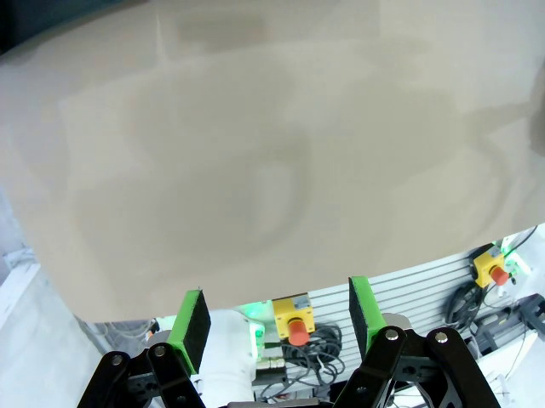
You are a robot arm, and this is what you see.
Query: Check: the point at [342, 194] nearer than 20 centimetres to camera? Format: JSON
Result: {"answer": false}
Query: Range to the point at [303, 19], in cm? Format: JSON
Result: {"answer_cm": 27}
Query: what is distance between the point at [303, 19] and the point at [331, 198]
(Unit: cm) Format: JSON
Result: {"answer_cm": 20}
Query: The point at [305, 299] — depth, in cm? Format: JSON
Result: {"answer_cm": 58}
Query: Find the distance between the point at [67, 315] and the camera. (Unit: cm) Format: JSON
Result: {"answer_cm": 141}
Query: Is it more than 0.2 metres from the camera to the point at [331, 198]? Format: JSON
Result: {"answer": true}
